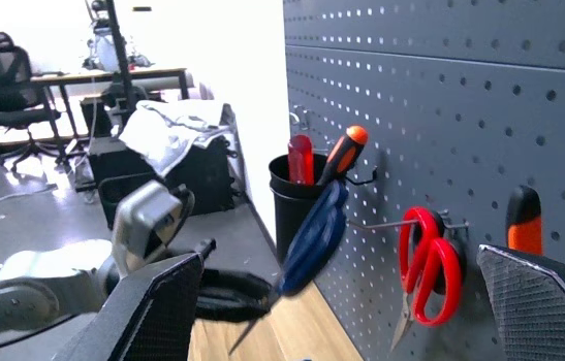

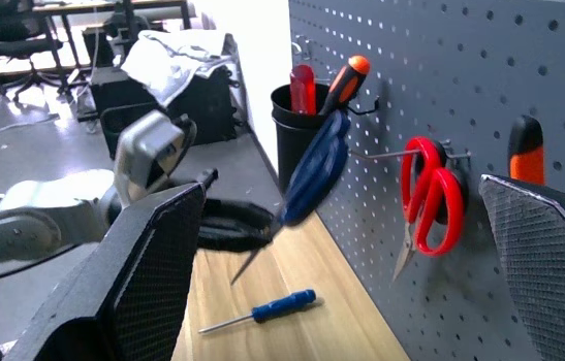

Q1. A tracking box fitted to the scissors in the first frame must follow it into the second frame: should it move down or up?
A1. Up.

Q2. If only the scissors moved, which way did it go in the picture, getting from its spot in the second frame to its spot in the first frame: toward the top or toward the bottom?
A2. Toward the bottom.

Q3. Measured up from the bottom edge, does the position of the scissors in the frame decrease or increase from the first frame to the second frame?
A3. Increase.

